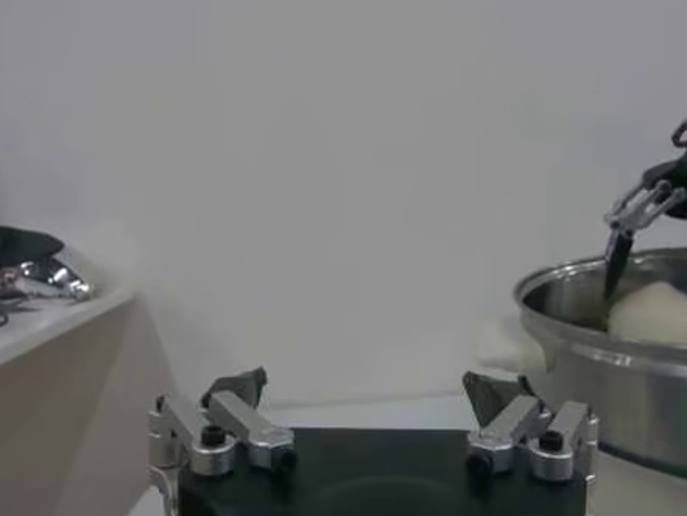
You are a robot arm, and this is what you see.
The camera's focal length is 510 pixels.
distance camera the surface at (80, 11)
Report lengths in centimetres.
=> The z-distance from the camera to the surface at (80, 11) is 70.1 cm.
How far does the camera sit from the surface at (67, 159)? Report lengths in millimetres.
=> Relative to the camera, the surface at (67, 159) sits at a depth of 736 mm.
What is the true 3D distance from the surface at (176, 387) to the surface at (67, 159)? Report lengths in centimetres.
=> The distance separating the surface at (176, 387) and the surface at (67, 159) is roughly 36.8 cm.
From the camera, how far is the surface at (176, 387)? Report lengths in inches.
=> The surface at (176, 387) sits 30.6 in from the camera.
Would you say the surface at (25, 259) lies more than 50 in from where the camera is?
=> no
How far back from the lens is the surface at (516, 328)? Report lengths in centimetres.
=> The estimated depth of the surface at (516, 328) from the camera is 37.4 cm.
